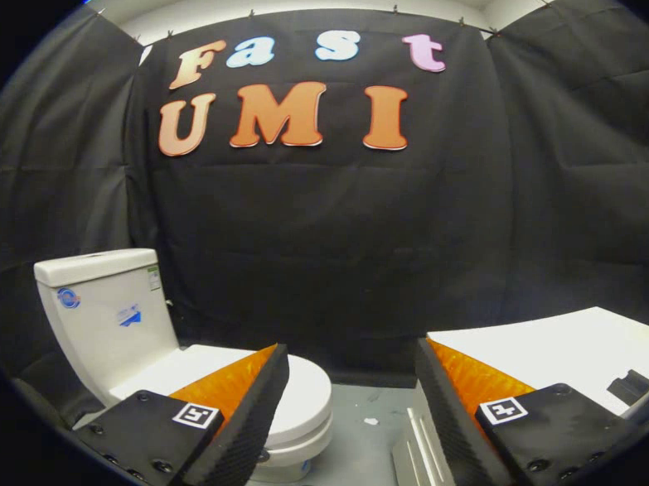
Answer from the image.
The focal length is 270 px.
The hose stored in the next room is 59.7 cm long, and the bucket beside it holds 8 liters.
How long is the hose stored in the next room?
The hose is 59.7 cm long.
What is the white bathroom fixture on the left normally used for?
Going to the bathroom
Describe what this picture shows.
A two-fingered gripper with orange inner parts faces a white toilet and a white cabinet-like object in front of black cloth, with colorful letters spelling "Fast UMI" above.
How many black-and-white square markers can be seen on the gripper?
Two
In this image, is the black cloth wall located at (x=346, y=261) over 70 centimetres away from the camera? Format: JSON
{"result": true}
